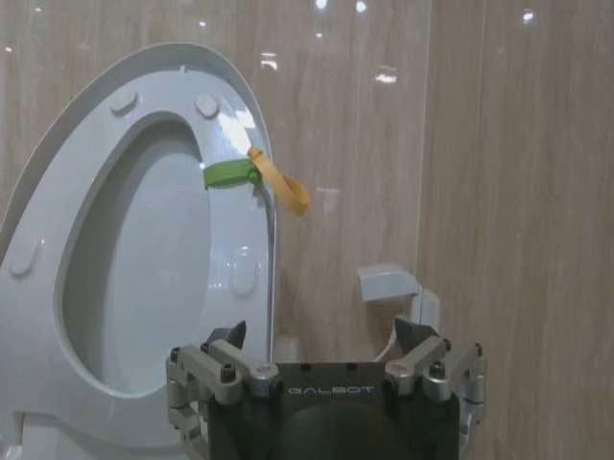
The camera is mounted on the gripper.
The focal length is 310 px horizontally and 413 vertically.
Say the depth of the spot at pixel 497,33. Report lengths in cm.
49.2 centimeters

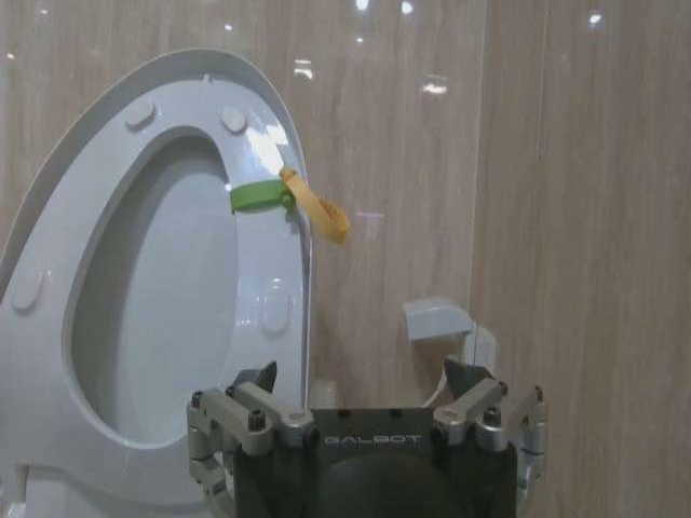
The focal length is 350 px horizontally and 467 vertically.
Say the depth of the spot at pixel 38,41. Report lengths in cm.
74.8 centimeters

